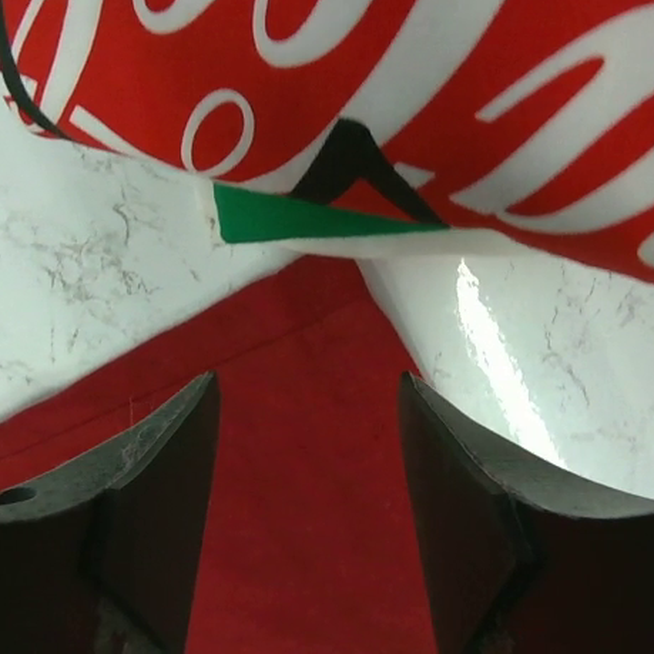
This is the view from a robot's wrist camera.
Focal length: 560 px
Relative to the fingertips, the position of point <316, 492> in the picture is lower.
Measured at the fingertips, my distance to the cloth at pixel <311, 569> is 10.2 cm.
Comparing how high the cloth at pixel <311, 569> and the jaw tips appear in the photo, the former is lower.
